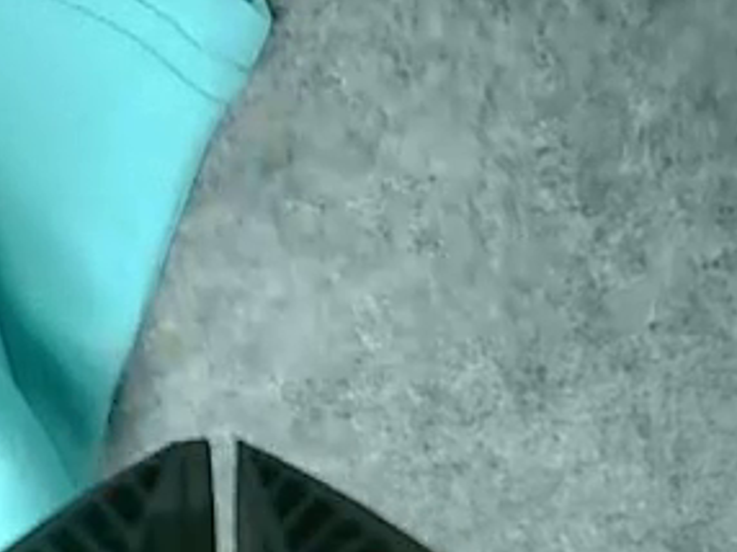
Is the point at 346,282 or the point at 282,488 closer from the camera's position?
the point at 282,488

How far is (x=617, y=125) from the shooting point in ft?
0.572

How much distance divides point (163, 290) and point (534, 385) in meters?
0.060

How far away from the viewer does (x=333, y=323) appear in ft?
0.605

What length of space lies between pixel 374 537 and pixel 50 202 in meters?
0.085

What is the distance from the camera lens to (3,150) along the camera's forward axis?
16.9cm

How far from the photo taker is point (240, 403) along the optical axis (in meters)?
0.189

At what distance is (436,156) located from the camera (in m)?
0.176

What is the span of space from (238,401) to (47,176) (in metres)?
0.048

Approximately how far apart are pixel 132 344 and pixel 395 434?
0.045m

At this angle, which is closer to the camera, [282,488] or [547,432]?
[282,488]

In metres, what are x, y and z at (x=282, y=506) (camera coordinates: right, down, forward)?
(-0.009, 0.024, 0.122)

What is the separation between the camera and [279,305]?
184 millimetres

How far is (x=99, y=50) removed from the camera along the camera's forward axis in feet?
0.541

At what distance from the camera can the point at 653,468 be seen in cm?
19.0

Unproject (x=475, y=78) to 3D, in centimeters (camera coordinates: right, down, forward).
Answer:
(1.5, -2.9, 17.3)

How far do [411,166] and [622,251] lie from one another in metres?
0.034

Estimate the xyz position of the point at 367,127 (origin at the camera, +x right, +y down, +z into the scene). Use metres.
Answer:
(0.000, -0.022, 0.175)

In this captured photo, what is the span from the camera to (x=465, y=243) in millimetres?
180

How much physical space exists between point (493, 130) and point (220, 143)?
0.041 meters
